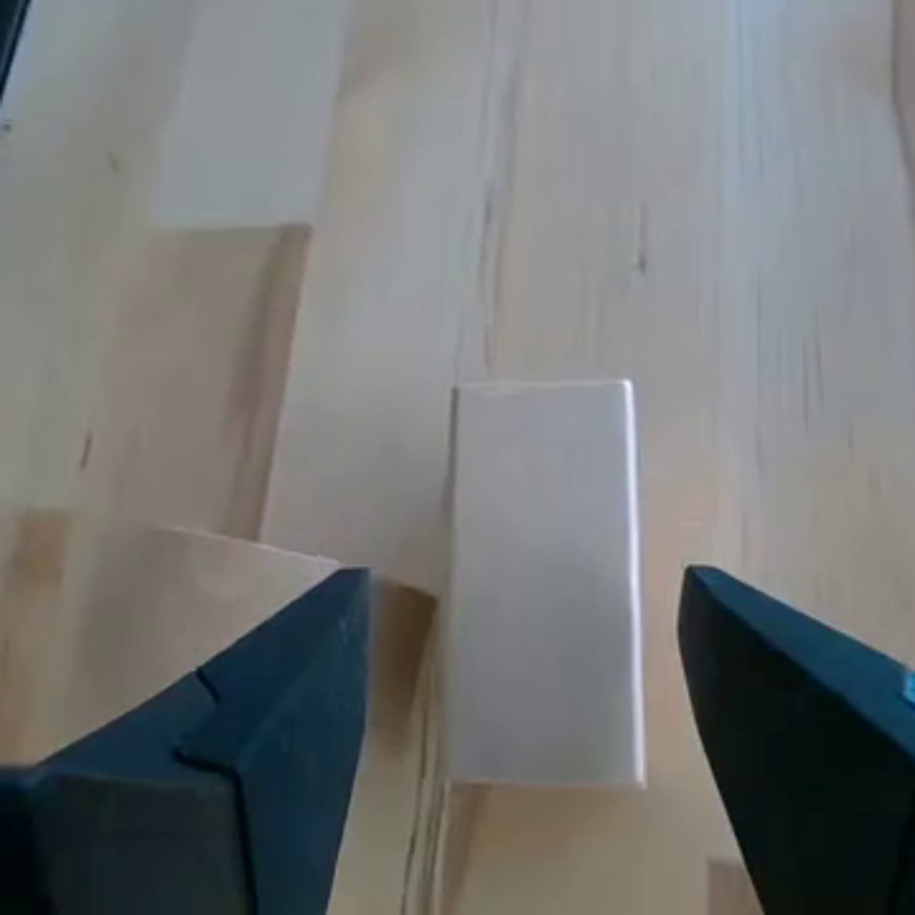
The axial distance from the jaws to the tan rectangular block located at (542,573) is 1.4 centimetres.
